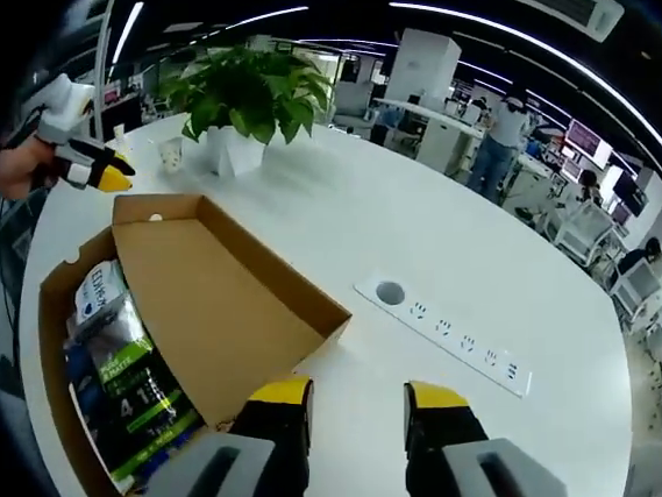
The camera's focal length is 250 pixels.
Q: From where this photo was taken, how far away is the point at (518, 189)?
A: 2.105 m
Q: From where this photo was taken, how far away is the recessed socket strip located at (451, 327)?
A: 0.294 m
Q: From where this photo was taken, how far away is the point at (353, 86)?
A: 2.781 m
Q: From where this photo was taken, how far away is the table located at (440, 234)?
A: 0.464 m
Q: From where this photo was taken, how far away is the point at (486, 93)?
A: 4.052 m
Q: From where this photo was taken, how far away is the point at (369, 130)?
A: 3.221 m
